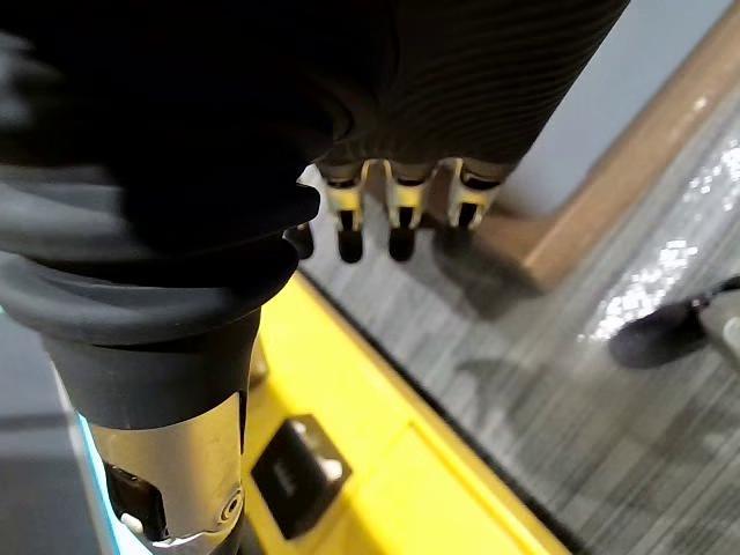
does the camera sit more than 20 millimetres from the point at column 26, row 142
Yes
Does the camera see the point at column 715, row 408 from a shorter distance than the point at column 489, row 467?
Yes
the camera and the point at column 441, row 489 less than 200 millimetres apart?
No
What's the distance to the point at column 694, row 162 from the camera position?
504 millimetres
